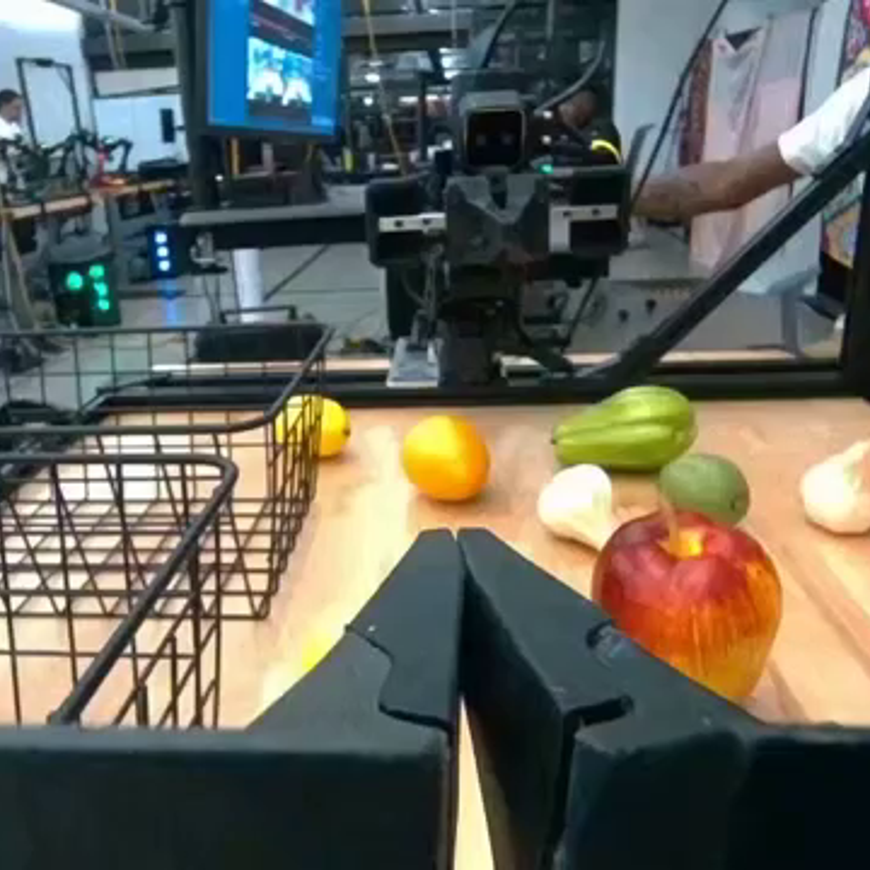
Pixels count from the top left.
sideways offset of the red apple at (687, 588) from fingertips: Right: 10.7 centimetres.
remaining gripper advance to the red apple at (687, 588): 17.2 centimetres.
